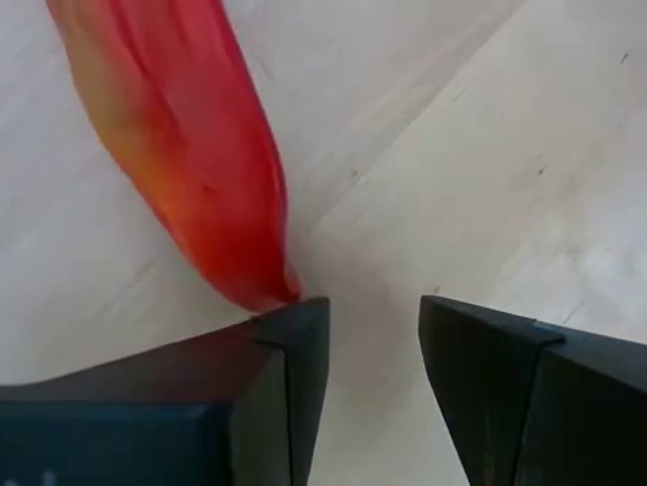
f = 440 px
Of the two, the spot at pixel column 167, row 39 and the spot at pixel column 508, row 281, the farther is the spot at pixel column 508, row 281.
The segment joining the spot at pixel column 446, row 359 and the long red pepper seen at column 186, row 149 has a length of 0.067m.
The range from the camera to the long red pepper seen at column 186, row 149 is 0.085m.
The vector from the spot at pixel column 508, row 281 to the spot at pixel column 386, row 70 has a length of 0.067m.
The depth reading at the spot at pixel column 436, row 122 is 0.115m.
